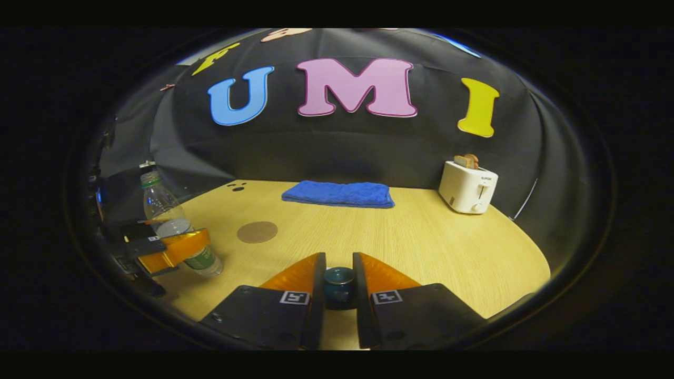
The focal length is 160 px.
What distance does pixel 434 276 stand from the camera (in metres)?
0.202

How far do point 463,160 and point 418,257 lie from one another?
0.410 m

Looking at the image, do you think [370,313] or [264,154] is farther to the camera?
[264,154]

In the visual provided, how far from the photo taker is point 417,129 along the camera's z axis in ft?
1.379

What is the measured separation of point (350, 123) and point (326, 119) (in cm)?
8.0

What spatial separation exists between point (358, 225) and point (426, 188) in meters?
0.392

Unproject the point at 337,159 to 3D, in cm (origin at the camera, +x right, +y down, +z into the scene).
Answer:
(0.0, -17.3, 55.7)

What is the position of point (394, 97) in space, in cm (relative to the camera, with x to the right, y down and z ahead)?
(17.4, -36.3, 35.2)

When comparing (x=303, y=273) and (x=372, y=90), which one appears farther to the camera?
(x=372, y=90)

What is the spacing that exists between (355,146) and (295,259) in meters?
0.434

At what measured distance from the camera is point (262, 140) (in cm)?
53.0

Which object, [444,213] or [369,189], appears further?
[369,189]

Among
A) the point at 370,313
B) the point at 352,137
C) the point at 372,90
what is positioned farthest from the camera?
the point at 352,137

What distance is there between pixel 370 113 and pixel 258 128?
1.351 ft

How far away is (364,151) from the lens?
0.519m

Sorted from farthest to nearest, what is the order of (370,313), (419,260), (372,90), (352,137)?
1. (352,137)
2. (372,90)
3. (419,260)
4. (370,313)

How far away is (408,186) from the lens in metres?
0.585

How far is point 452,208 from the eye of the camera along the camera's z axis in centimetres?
40.1

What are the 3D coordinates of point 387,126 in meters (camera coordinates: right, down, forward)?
(0.160, -0.275, 0.436)

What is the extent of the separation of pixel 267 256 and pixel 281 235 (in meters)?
0.075

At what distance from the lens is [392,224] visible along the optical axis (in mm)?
372

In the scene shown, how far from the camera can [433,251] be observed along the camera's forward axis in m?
0.265

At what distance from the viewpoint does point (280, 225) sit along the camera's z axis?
14.54 inches
